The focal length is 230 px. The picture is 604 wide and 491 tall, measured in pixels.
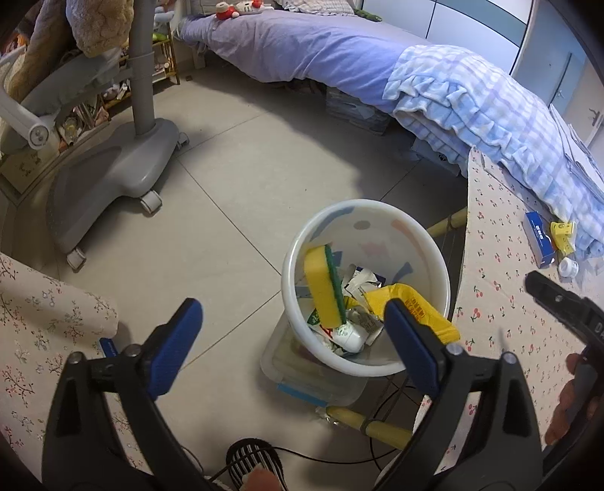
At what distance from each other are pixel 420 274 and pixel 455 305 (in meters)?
0.070

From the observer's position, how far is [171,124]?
65.7 cm

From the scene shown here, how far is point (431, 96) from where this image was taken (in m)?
0.351

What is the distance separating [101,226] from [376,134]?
3.493 feet

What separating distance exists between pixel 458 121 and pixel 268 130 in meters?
0.649

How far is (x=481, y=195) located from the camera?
0.924 ft

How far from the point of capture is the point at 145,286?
0.485 metres

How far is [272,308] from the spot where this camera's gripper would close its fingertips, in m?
0.380

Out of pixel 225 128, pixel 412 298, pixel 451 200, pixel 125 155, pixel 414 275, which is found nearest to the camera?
pixel 412 298

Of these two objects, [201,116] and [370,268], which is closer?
[370,268]

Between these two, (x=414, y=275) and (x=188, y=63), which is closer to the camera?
(x=414, y=275)

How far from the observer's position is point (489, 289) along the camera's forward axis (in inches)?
8.04

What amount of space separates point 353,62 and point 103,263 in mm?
911

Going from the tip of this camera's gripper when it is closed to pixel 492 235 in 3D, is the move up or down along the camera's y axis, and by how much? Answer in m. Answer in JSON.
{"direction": "up", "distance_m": 0.039}

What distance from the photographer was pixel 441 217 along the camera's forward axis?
0.654 m

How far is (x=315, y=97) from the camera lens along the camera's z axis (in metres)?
0.951

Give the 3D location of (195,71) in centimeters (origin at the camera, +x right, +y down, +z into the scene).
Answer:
(-65.5, -111.6, 116.3)

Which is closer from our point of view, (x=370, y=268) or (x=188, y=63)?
(x=370, y=268)

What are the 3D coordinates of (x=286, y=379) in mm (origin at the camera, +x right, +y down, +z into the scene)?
(-10, 220, 315)

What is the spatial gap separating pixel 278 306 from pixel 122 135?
805mm

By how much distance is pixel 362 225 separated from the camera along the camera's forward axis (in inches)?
11.08

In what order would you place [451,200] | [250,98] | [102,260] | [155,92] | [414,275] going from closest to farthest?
[414,275]
[102,260]
[451,200]
[250,98]
[155,92]

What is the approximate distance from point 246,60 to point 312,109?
37.1 centimetres

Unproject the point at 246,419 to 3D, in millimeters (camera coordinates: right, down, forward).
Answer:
(-96, 373, 363)

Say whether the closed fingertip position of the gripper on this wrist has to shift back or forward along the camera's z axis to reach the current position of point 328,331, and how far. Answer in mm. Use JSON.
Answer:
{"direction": "forward", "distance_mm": 148}

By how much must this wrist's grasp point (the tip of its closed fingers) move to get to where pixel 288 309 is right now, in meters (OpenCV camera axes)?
(-0.004, 0.026, 0.059)

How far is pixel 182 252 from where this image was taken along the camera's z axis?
21.22 inches
